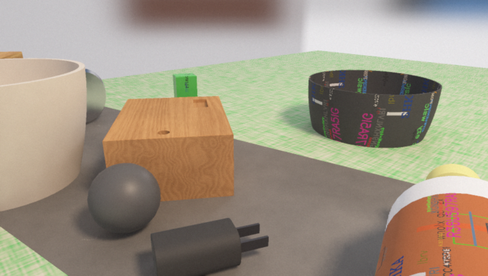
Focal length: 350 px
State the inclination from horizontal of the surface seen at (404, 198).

54 degrees

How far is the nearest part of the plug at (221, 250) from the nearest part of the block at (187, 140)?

0.056 m

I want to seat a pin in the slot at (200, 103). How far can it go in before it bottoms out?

0.003 m

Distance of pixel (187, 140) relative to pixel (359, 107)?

0.181 m

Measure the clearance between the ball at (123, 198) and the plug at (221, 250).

0.019 m

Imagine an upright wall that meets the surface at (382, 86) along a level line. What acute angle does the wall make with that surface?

5 degrees

